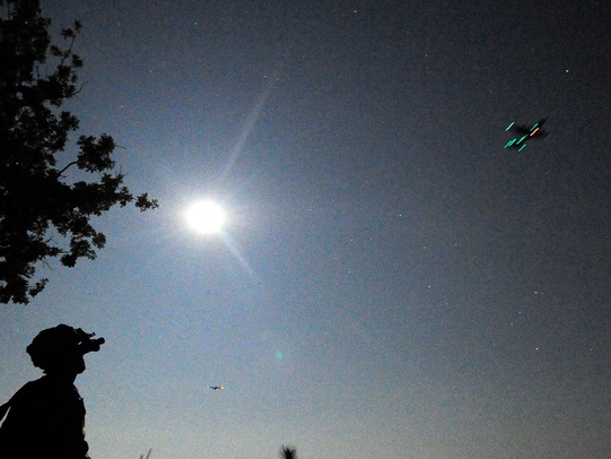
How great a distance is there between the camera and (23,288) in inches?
364

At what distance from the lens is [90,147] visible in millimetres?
9691

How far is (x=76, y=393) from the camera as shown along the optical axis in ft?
9.69

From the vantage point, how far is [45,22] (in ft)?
31.2

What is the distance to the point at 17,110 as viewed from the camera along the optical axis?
8.74 metres
